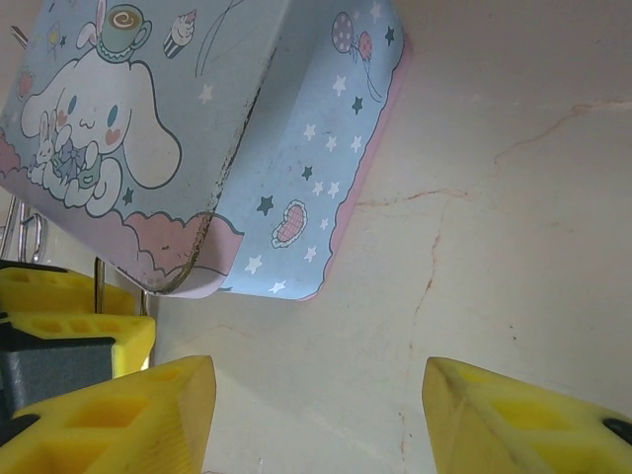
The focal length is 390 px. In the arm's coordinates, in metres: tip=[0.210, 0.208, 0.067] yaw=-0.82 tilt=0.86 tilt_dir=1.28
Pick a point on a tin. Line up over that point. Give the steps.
Tin: pixel (148, 147)
Where the gripper would land: (398, 362)
Gap right in the image ~ -0.052 m
Gap up in the image ~ 0.066 m
Image right, in the arm's axes = (cos(yaw), sin(yaw)) = (cos(-0.82), sin(-0.82)) = (0.682, -0.731)
Image up, in the arm's axes = (-sin(yaw), cos(yaw)) = (0.731, 0.682)
Move = gap right * image right + gap up * image up = -0.052 * (0.682, -0.731) + 0.066 * (0.731, 0.682) = (0.013, 0.083) m
New position = tip + move = (0.210, 0.208) + (0.013, 0.083) = (0.223, 0.291) m
Distance to move = sqrt(0.013**2 + 0.083**2) = 0.084 m
Lined up before the move (within 0.02 m)? 0.084 >= 0.02, so no
